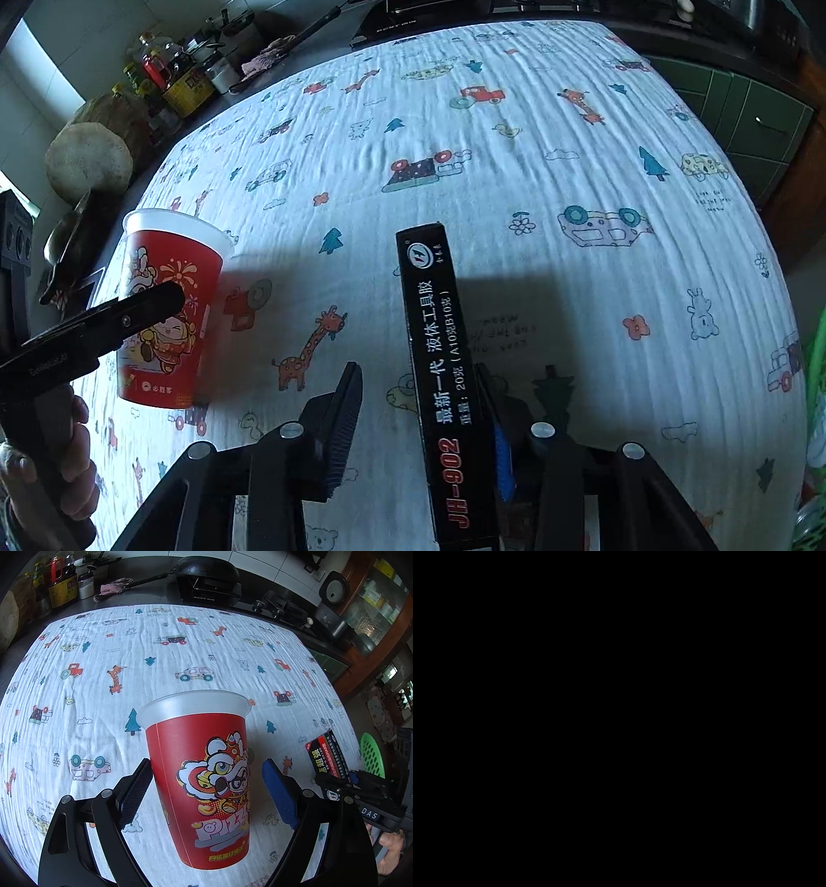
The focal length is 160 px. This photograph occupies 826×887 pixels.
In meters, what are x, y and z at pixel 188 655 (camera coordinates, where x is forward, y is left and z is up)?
(0.230, 0.031, 0.095)

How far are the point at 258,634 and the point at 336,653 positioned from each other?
26.82 inches

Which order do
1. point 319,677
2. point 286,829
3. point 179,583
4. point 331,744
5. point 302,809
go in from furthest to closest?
point 179,583 > point 319,677 > point 331,744 > point 286,829 > point 302,809

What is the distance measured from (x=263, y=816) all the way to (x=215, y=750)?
11.6cm

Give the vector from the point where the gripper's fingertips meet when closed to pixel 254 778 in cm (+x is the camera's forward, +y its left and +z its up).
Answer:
(3.1, -5.0, -3.1)

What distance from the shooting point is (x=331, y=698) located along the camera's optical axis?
0.974ft

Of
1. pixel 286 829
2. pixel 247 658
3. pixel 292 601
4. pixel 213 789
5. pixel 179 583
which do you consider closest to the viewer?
pixel 213 789

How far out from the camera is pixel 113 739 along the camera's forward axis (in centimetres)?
14.5

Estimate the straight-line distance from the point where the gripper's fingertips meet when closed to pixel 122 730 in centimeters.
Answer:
9.6

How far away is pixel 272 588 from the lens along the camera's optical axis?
702mm

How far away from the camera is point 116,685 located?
0.575 feet

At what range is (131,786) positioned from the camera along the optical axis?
0.252ft

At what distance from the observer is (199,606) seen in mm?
373

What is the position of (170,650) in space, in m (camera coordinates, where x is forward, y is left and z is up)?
(0.229, 0.059, 0.106)

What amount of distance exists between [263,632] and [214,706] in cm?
35.8

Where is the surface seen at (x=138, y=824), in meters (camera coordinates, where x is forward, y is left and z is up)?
(0.112, 0.064, -0.098)

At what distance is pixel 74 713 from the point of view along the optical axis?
5.63 inches

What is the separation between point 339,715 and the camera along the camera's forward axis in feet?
0.900

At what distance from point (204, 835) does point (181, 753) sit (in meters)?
0.054

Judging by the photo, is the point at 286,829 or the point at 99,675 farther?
the point at 99,675

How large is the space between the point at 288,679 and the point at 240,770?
0.246m

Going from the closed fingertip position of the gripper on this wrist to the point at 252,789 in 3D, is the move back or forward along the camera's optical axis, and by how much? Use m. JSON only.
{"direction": "forward", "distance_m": 0.024}

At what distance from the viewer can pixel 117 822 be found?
54 millimetres

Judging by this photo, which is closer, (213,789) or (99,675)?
(213,789)

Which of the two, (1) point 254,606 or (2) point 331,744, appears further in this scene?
(1) point 254,606

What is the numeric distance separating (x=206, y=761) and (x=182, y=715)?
0.095ft

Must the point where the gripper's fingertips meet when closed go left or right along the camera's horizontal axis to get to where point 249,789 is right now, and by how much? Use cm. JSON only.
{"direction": "right", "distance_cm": 4.5}
